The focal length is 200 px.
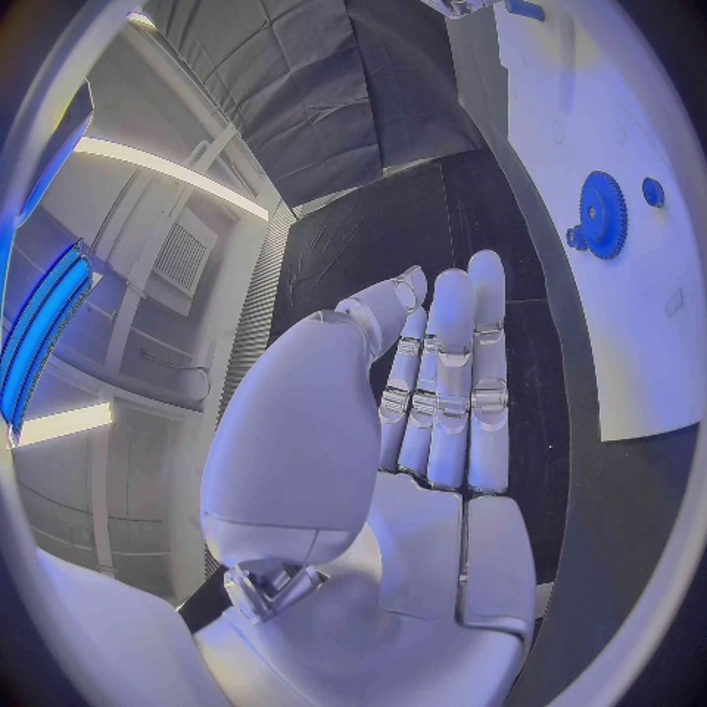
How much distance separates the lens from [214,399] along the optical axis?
1650 mm

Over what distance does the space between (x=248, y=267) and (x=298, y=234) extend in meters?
0.895

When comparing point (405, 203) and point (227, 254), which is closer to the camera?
point (405, 203)

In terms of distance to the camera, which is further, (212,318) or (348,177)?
(212,318)

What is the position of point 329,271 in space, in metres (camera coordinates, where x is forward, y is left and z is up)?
(1.180, 0.171, 0.409)

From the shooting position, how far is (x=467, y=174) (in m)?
0.842

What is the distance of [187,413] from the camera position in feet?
5.148

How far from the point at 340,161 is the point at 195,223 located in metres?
1.942

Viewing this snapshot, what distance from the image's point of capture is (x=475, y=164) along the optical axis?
83.0 cm

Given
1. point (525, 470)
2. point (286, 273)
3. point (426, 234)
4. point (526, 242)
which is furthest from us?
point (286, 273)

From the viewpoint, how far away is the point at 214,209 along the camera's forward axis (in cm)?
196.1

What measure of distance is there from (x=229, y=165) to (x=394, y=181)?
2545 millimetres

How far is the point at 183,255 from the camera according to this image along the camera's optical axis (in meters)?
1.642

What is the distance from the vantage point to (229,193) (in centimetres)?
150.0

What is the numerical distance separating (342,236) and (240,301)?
1334 millimetres

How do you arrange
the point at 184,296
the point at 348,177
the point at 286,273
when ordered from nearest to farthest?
the point at 348,177 < the point at 286,273 < the point at 184,296

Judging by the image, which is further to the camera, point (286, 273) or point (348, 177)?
point (286, 273)

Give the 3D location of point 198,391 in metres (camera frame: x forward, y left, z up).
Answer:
(1.705, 1.662, -0.298)

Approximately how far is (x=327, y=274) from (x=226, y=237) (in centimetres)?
198.8

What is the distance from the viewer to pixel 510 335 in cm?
63.4

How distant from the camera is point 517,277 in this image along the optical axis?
651mm

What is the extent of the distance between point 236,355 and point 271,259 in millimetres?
793

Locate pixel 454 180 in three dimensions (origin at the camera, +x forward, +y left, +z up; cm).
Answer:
(87.6, -53.5, 77.3)
